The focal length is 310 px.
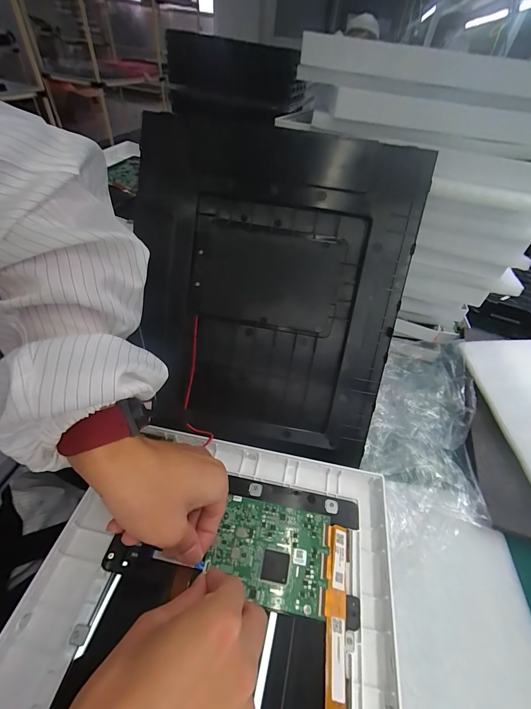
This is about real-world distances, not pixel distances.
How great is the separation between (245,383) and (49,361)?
0.174 metres

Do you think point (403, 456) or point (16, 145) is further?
point (403, 456)

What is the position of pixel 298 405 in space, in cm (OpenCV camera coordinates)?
(3.3, 5.0, 30.2)

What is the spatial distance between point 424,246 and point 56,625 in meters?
0.421

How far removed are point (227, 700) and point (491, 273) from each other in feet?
1.227

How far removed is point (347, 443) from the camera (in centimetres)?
30.5

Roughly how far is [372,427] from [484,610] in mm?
160

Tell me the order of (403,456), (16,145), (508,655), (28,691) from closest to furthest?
(16,145), (28,691), (508,655), (403,456)

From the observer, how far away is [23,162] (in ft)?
0.562

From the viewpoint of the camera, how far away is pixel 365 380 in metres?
0.290

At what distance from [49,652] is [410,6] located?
56.2 cm

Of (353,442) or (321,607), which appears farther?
(353,442)

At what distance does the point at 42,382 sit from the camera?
0.522ft

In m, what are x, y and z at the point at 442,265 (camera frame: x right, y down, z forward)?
(0.177, -0.089, 0.305)

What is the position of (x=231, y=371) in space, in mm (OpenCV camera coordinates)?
(-33, 17, 307)

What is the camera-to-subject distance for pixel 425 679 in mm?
210

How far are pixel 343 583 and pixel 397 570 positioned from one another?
4.8cm

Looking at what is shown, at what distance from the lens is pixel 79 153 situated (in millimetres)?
212

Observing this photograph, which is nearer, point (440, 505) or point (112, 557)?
point (112, 557)

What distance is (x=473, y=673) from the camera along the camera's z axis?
213 millimetres

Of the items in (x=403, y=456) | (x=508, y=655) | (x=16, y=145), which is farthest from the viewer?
(x=403, y=456)

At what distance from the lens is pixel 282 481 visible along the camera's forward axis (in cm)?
29.5

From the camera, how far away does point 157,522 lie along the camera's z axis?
0.190 metres
